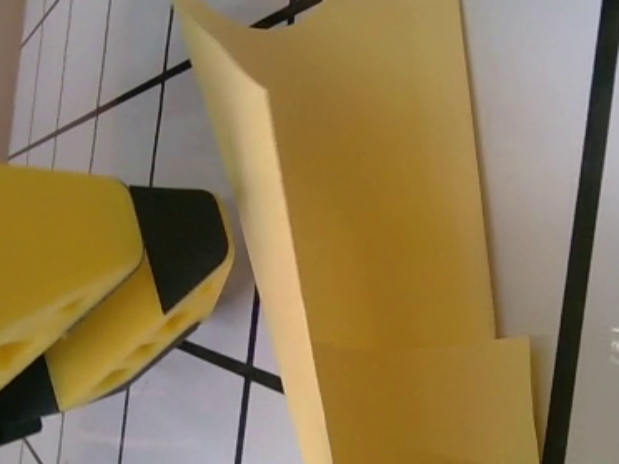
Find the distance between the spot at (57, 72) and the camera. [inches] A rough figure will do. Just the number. 18
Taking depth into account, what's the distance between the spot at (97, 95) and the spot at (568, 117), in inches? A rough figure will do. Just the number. 12
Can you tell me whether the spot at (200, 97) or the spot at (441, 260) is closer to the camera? spot at (441, 260)
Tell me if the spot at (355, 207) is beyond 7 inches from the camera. no
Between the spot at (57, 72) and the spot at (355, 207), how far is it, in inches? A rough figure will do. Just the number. 16
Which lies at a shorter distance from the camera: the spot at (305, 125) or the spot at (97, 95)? spot at (305, 125)
